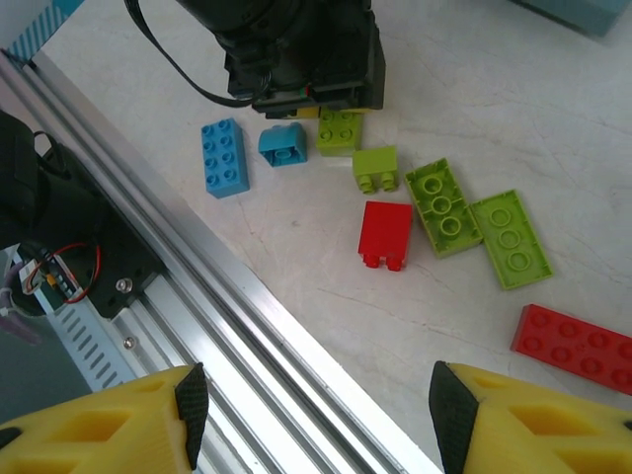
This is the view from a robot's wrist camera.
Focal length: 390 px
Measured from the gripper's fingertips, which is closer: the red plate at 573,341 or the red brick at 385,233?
the red brick
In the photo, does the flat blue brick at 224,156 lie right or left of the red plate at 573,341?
left
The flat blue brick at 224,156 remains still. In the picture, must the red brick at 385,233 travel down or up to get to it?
up
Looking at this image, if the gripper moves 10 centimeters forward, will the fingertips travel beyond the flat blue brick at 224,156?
no
